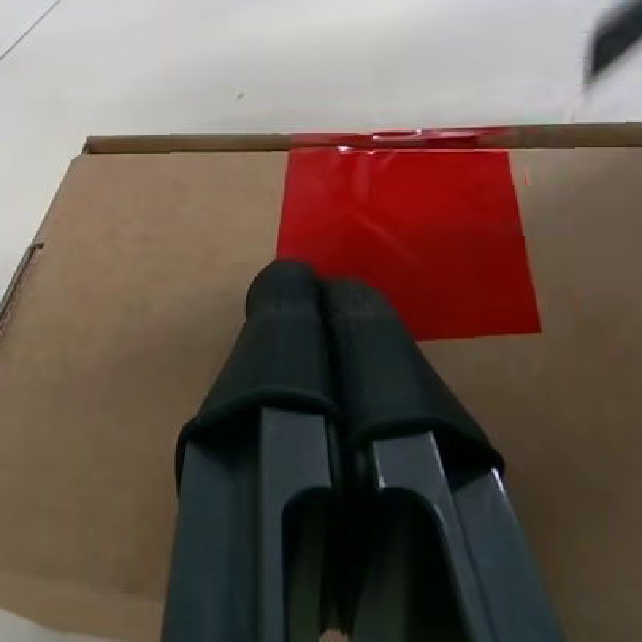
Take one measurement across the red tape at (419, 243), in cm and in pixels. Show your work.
True size ≈ 4.5 cm
Endpoints: (278, 242), (525, 245)
Size in the image = √((525 - 278)² + (245 - 242)²) = 247 px
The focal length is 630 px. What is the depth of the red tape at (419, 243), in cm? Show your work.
Depth = focal length · true size / size in the image = 630 · 4.5 / 247 = 11.5 cm
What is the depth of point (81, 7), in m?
0.349
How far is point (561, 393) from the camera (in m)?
0.092
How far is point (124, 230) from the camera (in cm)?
12.6
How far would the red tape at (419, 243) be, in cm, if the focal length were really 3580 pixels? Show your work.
Depth = focal length · true size / size in the image = 3580 · 4.5 / 247 = 65.2 cm
